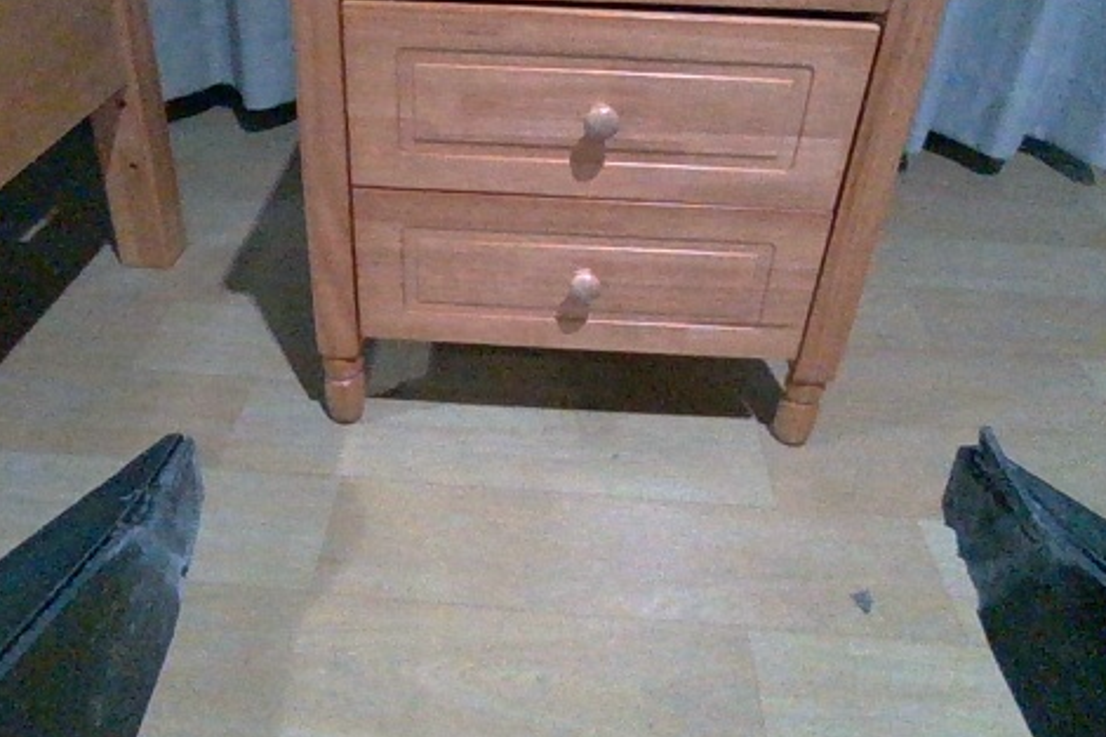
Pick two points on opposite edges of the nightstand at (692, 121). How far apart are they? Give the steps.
Real size ≈ 42.6 cm
Opposite edges: (300, 103), (907, 131)
Apparent size = √((907 − 300)² + (131 − 103)²) = 608 px
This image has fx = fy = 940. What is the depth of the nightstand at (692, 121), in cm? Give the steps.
Depth = focal length × real size / apparent size = 940 × 42.6 / 608 = 65.9 cm
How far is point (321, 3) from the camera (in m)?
0.63
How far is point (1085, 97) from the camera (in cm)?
127.2
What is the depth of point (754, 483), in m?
0.79
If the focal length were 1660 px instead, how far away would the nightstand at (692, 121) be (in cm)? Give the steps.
Depth = focal length × real size / apparent size = 1660 × 42.6 / 608 = 116.3 cm
